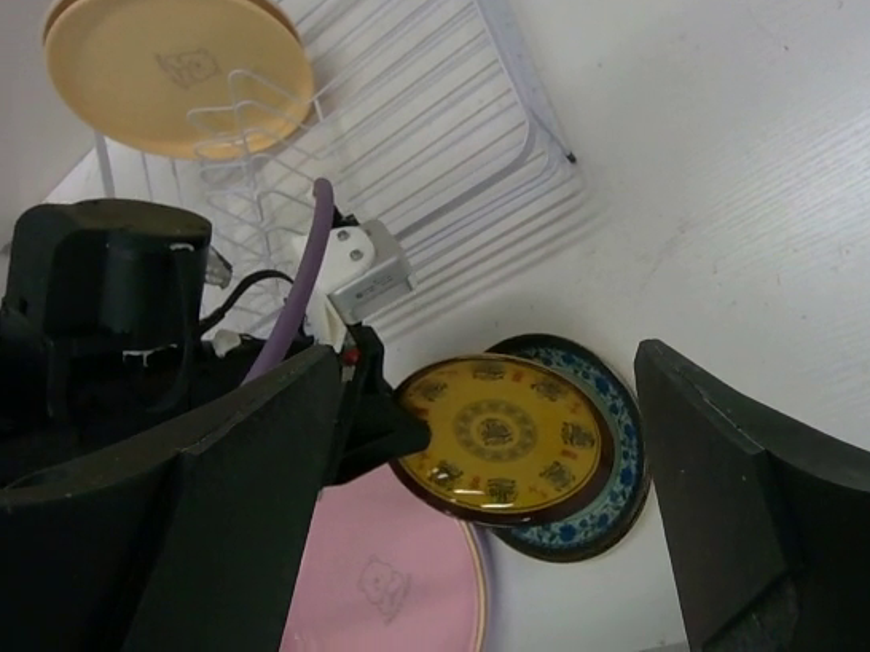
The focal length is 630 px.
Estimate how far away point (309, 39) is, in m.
0.610
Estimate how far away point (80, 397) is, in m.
0.257
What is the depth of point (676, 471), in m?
0.114
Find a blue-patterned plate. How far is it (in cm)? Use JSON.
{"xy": [577, 539], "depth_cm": 41.1}
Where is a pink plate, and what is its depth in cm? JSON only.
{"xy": [389, 579], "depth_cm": 48.2}
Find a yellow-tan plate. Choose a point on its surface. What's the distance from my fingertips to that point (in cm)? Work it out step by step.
Where the fingertips would meet: pixel (486, 355), depth ≈ 14.9 cm
Yellow-tan plate: pixel (521, 453), depth ≈ 41.2 cm
Ahead = object depth - fingertip depth = 41.2 - 14.9 = 26.3 cm
Right of the fingertips ≈ 1.4 cm
Down from the fingertips ≈ 9.8 cm
Total distance = √(ahead² + right² + down²) = √(26.3² + 1.4² + 9.8²) = 28.1 cm
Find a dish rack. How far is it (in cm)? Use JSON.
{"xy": [432, 133], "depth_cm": 52.4}
